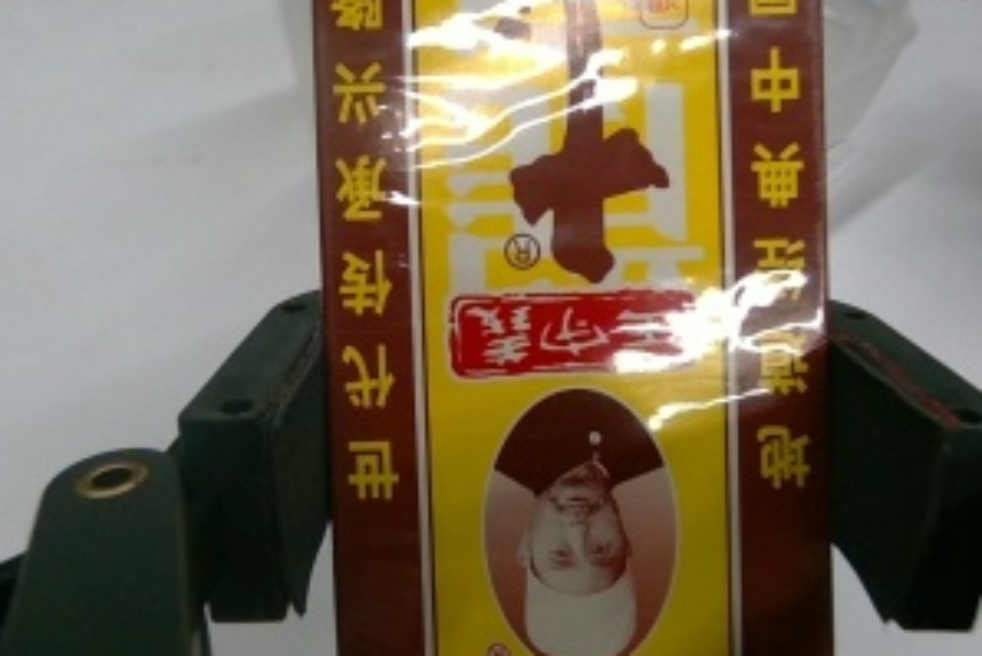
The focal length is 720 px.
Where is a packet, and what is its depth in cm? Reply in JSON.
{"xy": [568, 74], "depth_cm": 8.3}
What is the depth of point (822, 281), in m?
0.084
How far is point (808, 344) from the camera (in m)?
0.084
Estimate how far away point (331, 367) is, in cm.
8.3
